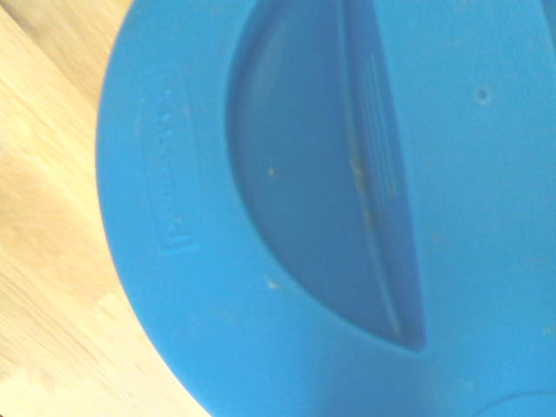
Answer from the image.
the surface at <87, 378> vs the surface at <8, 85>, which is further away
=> The surface at <87, 378>
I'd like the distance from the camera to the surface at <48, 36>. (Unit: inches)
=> Approx. 12.6 inches
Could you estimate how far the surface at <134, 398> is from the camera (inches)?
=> Approx. 16.0 inches
